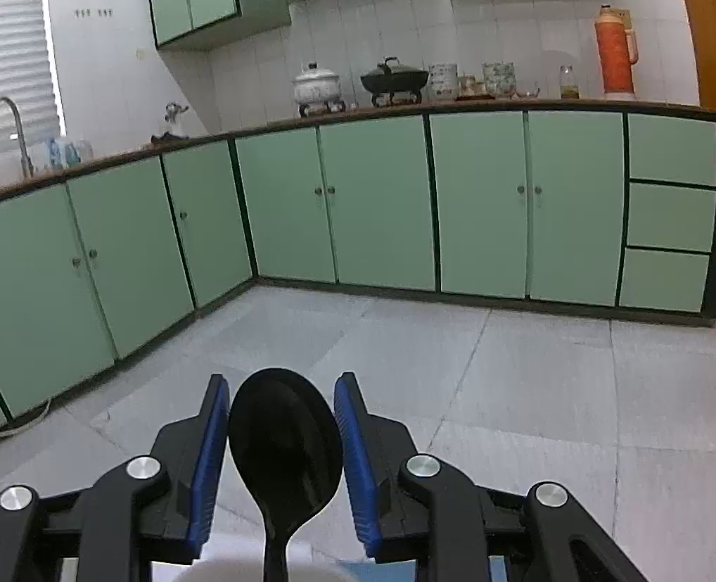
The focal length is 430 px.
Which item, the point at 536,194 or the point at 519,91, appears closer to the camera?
the point at 536,194

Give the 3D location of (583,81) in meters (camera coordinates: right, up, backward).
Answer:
(1.065, 0.910, -1.599)

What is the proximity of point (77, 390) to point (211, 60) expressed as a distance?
84.07 inches

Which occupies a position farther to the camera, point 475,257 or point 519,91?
point 519,91

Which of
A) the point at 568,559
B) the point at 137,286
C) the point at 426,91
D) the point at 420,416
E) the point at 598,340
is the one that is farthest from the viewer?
the point at 426,91

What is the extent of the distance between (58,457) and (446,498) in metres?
1.35

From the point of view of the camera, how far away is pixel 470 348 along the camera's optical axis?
1.43m

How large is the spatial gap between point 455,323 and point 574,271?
0.50 m

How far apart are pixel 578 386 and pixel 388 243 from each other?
94.9 cm

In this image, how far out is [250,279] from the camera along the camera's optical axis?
214.6 centimetres

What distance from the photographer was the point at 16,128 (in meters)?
1.33

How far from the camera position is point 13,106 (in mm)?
1180

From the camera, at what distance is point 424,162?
61.33 inches

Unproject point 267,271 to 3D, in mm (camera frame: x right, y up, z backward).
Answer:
(-451, 95, -2128)

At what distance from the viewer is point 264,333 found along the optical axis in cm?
167.0

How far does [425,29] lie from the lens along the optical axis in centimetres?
180.5

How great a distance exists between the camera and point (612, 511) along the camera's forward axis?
0.74 m
